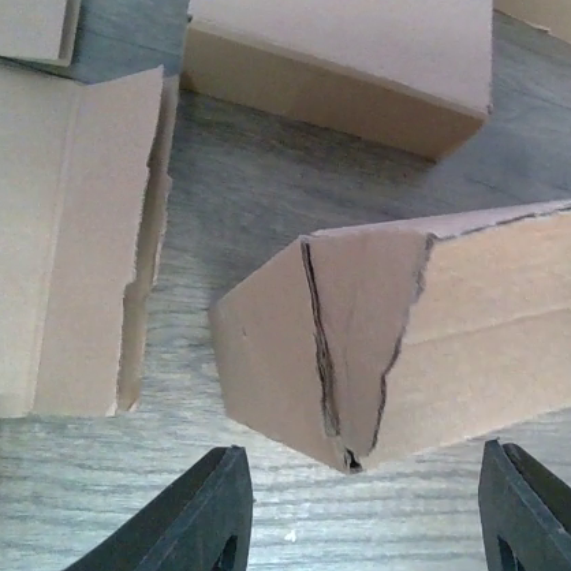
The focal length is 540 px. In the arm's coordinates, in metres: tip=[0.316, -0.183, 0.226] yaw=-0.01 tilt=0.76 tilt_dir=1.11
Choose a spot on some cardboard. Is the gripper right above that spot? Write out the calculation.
Cardboard: pixel (362, 44)
Spot straight below the gripper: (211, 433)
Error right in the picture ≈ 0.063 m
Error up in the picture ≈ 0.214 m
Picture right, in the arm's axes = (cos(yaw), sin(yaw)) = (cos(-0.01), sin(-0.01)) = (1.000, -0.010)
Picture up, in the arm's axes = (-sin(yaw), cos(yaw)) = (0.010, 1.000)
Move = error right · picture right + error up · picture up = 0.063 · (1.000, -0.010) + 0.214 · (0.010, 1.000) = (0.065, 0.213) m
New position = tip + move = (0.316, -0.183) + (0.065, 0.213) = (0.381, 0.030) m
Length of the move = √(0.065² + 0.213²) = 0.223 m
Lined up (within 0.02 m)? 0.223 ≥ 0.02, so no
